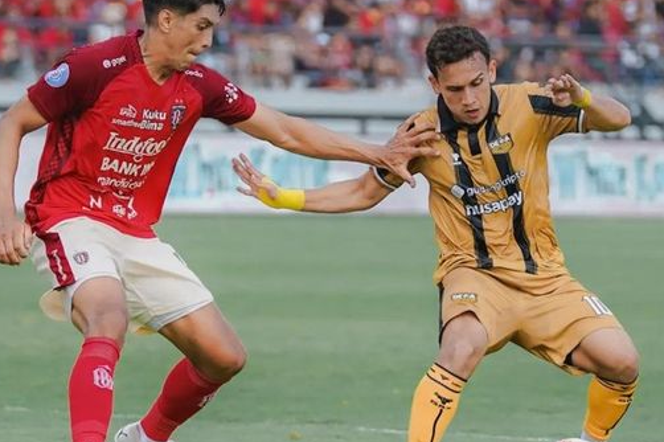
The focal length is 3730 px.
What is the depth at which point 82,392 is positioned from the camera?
14015 mm

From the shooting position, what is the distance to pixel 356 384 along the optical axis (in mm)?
25945

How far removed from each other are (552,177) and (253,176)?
37819mm

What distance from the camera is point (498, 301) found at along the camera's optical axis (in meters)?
16.1

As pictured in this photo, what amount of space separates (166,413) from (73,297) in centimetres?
157

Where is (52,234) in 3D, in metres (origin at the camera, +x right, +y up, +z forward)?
(-1.13, -0.06, 15.01)

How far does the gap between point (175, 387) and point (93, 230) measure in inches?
48.7

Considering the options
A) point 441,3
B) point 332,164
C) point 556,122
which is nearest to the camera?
point 556,122

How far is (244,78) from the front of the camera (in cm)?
5652

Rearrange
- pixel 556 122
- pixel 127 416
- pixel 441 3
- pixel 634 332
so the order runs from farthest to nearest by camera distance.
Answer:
pixel 441 3 → pixel 634 332 → pixel 127 416 → pixel 556 122

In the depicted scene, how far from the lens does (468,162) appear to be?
53.1ft

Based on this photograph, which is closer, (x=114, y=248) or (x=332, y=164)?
(x=114, y=248)

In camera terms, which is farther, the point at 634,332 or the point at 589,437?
the point at 634,332

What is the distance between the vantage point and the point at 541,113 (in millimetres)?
16329

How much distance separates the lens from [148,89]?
15.2m

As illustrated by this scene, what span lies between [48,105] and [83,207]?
1.96 feet

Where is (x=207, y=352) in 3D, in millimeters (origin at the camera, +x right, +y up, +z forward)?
(-521, -548, 15522)

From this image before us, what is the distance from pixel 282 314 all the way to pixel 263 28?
79.5ft

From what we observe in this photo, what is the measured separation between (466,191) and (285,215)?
38.7 metres

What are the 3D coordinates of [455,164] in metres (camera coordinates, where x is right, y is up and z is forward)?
(0.54, 0.24, 16.22)

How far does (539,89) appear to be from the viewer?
16.5 meters

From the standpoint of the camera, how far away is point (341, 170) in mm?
51569
